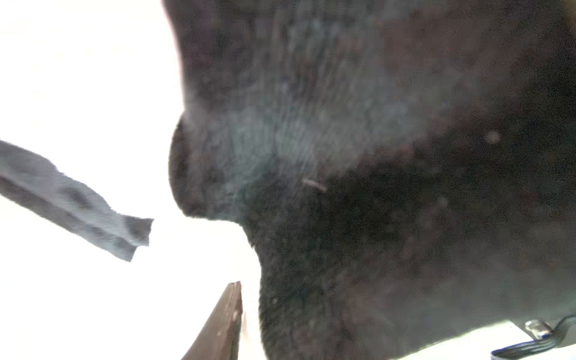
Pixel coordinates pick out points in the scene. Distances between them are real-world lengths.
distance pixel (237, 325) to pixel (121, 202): 0.117 meters
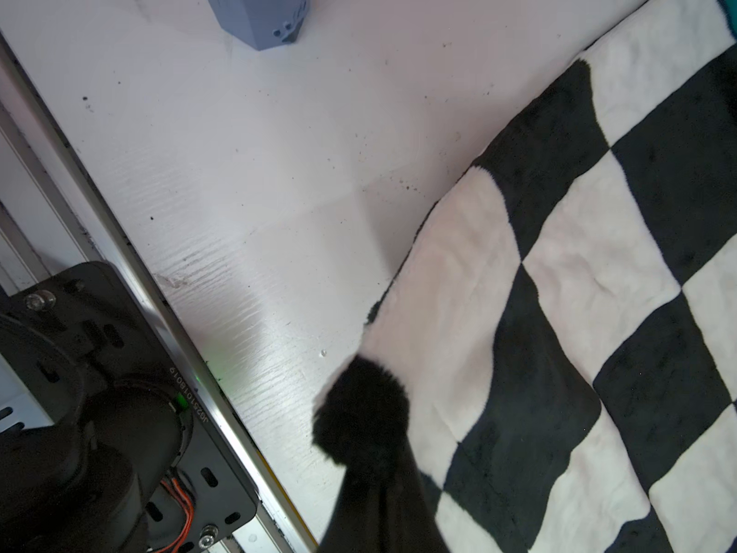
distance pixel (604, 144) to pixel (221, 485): 0.387 meters
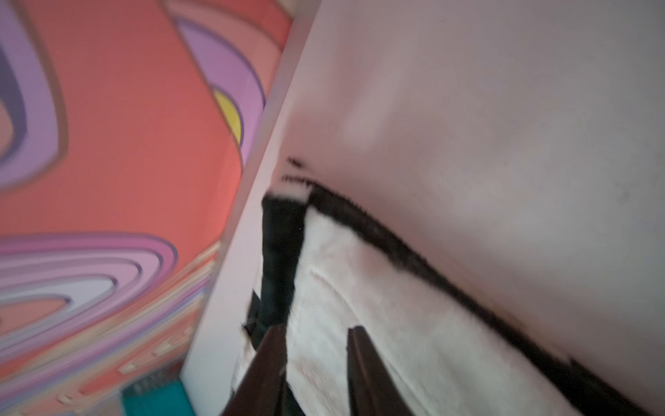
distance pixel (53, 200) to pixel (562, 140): 0.302 meters
